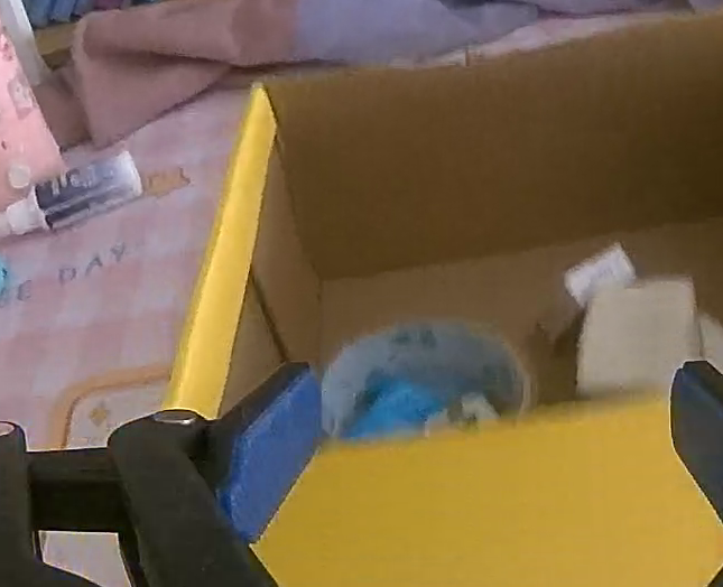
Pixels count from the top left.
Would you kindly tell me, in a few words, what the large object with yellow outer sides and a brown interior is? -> An open cardboard box
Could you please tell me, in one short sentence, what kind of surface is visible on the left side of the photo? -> It is a pink and white checked fabric with some printed lettering and designs.
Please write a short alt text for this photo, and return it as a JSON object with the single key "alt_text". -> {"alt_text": "A gripper with blue-padded fingers over an open yellow cardboard box holding a round container and some pale objects."}
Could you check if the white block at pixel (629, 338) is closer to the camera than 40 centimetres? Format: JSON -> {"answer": true}
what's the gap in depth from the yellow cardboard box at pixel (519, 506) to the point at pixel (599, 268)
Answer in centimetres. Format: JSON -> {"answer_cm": 10.9}
